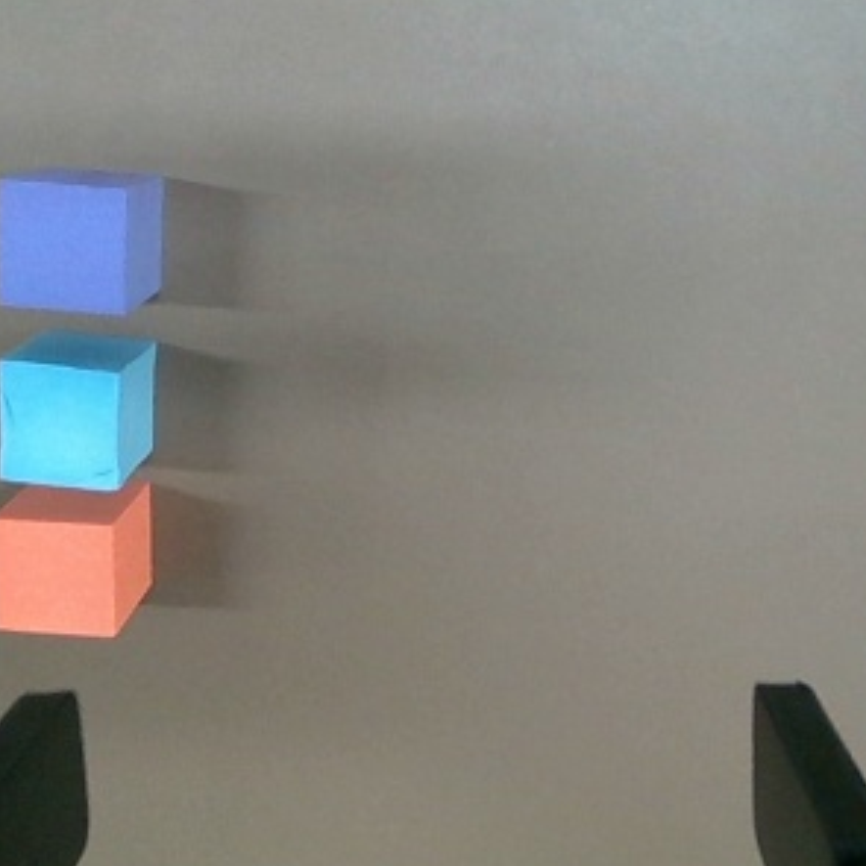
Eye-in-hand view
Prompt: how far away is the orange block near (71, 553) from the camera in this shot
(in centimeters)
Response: 55.8 cm

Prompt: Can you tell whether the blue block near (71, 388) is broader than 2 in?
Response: yep

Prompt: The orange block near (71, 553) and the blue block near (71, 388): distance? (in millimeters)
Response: 85 mm

